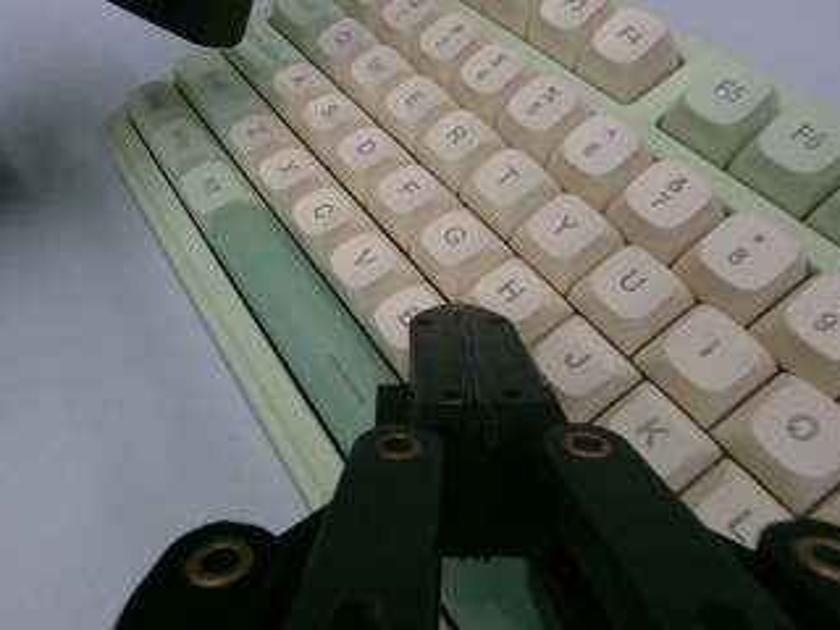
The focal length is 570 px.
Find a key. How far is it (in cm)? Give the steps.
Pixel: (639, 169)
Edges: (568, 189), (631, 126)
Apparent size = √((631 − 568)² + (189 − 126)²) = 89 px
Actual size ≈ 1.9 cm
Depth = focal length × actual size ÷ apparent size = 570 × 1.9 ÷ 89 = 12.2 cm
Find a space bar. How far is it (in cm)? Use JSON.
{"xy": [290, 297], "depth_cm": 13.1}
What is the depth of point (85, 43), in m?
0.255
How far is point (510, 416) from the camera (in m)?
0.069
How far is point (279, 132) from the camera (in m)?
0.157
